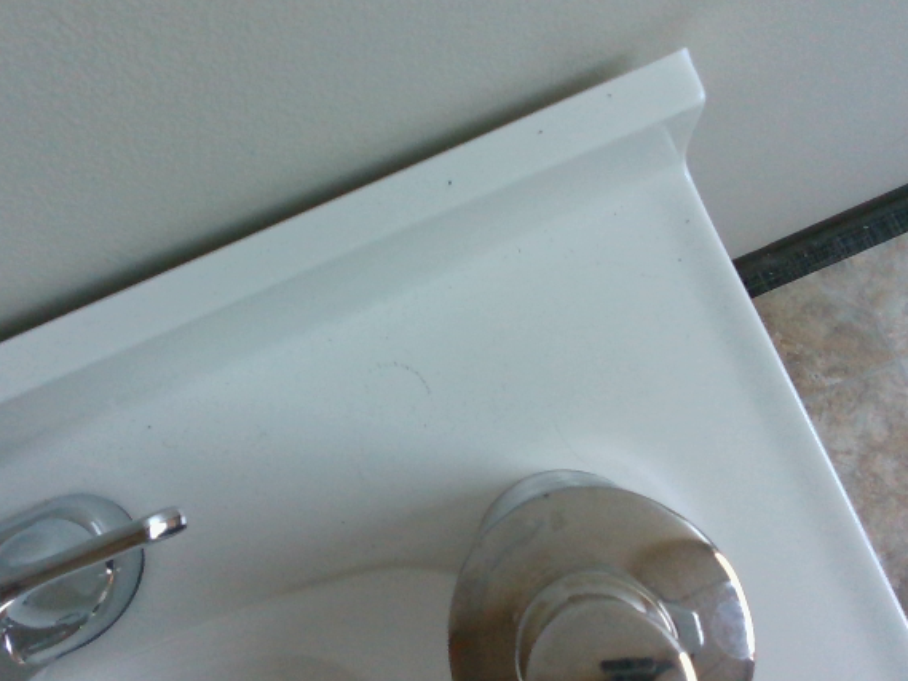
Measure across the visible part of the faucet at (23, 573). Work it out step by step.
Actual size ≈ 5.7 cm
Opposite edges: (2, 522), (58, 656)
Size in the image = sqrt((58 - 2)^2 + (656 - 522)^2) = 145 px
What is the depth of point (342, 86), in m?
0.278
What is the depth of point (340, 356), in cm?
37.0
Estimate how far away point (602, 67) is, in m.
0.324
